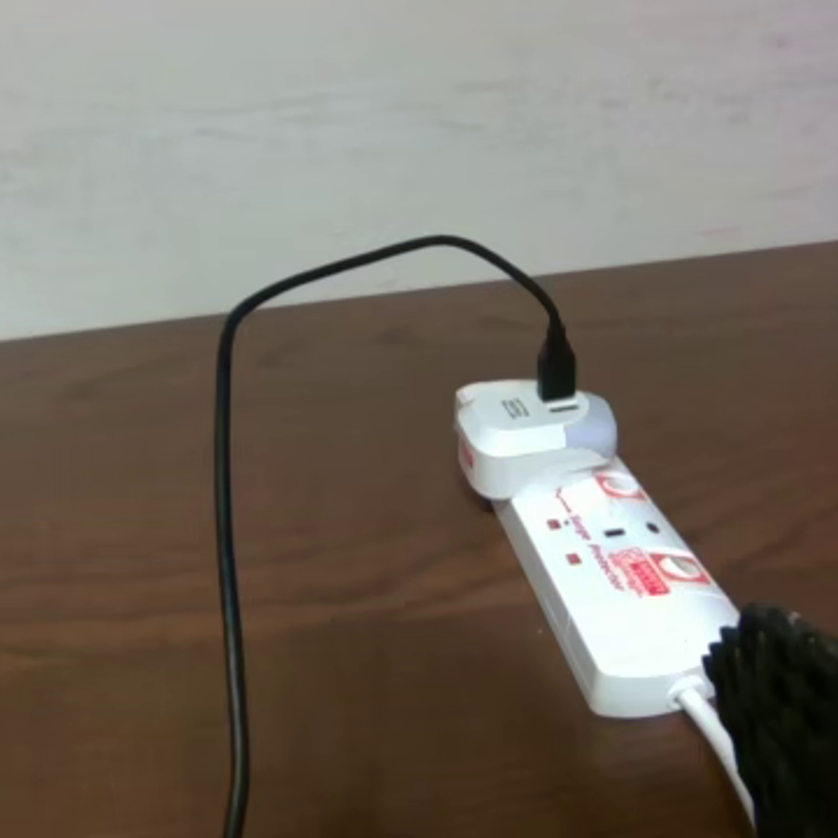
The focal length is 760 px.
Would the white adapter at (534, 441) go between two walls 4 inches apart?
Options: No | Yes
Answer:
Yes
How big is the white adapter at (534, 441) along its longest side?
Options: 4.1 inches | 2.7 inches
Answer:
2.7 inches
